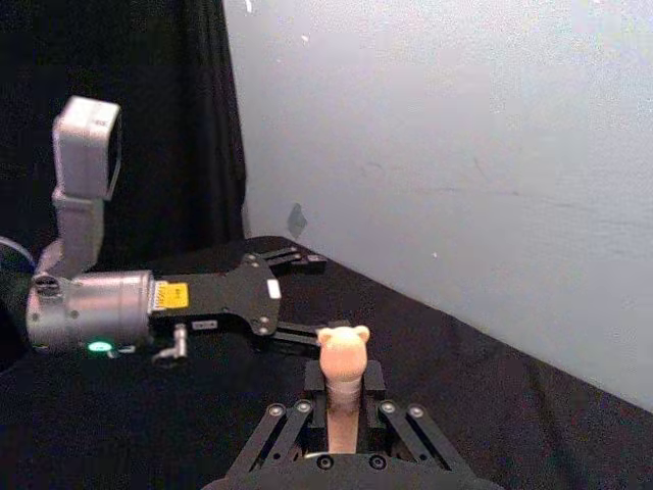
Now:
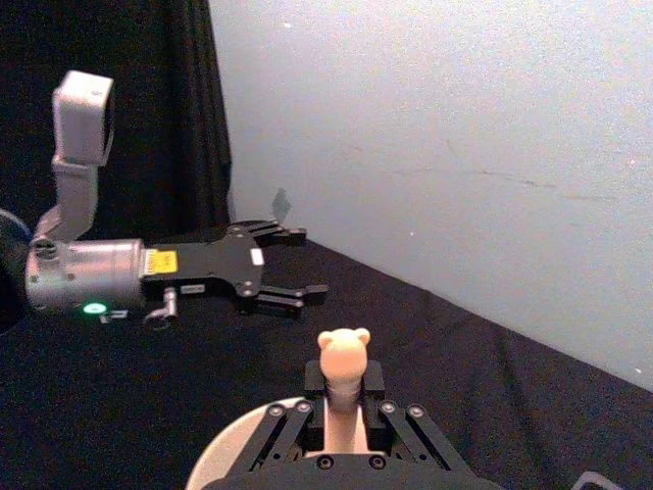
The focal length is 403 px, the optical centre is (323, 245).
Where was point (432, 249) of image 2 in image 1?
[456, 272]
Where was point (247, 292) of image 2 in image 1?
[263, 330]
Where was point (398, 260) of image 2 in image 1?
[419, 282]
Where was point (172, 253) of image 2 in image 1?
[184, 286]
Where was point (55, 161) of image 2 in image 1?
[56, 195]
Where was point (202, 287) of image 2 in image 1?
[215, 323]
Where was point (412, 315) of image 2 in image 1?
[436, 344]
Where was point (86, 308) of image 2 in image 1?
[91, 347]
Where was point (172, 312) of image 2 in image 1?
[183, 353]
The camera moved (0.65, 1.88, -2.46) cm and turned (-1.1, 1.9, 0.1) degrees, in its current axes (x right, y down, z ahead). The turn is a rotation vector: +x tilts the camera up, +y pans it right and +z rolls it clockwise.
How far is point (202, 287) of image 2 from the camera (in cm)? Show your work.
Match in image 1: (215, 323)
Lens distortion: small
With the camera's turn undone = (215, 323) rotated by (1.1, -1.9, -0.1) degrees = (201, 316)
Disparity in y = 316 - 287 = 29 px
Pixels from centre = 316 - 245 = 71 px
Depth = (focal length * move down - pixels from centre * move ahead) / disparity = (403 * 1.88 - 71 * (-2.46)) / 29 = (757.64 - (-174.66)) / 29 = 932.3 / 29 = 32.1 cm
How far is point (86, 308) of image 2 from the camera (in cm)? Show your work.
Match in image 1: (91, 347)
Lens distortion: small
With the camera's turn undone = (91, 347) rotated by (1.1, -1.9, -0.1) degrees = (74, 341)
Disparity in y = 341 - 308 = 33 px
Pixels from centre = 341 - 245 = 96 px
Depth = (focal length * move down - pixels from centre * move ahead) / disparity = (403 * 1.88 - 96 * (-2.46)) / 33 = (757.64 - (-236.16)) / 33 = 993.8 / 33 = 30.1 cm
